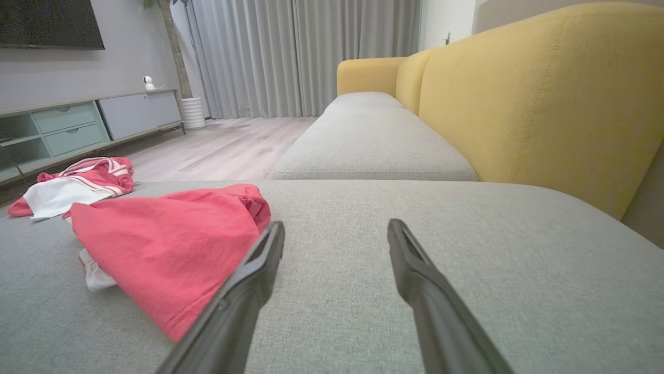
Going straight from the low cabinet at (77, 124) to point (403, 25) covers 137.1 in.
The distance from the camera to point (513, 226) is 12.4 in.
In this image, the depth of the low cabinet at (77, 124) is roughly 68.9 in.
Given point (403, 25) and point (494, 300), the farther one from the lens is point (403, 25).
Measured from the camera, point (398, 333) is 7.8 in away.
